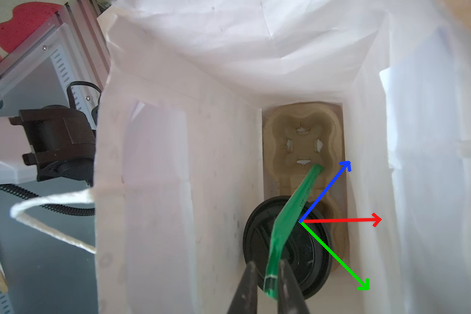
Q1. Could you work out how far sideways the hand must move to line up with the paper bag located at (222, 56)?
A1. left 2.4 centimeters

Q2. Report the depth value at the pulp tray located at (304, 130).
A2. 30.4 centimeters

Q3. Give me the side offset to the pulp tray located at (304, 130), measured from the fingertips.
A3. right 5.8 centimeters

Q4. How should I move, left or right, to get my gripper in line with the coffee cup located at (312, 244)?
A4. right

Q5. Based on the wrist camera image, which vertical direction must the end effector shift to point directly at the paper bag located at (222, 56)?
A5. up

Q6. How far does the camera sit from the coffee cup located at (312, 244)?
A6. 18.4 centimeters

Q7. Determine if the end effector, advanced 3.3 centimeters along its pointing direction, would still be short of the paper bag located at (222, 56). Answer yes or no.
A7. yes

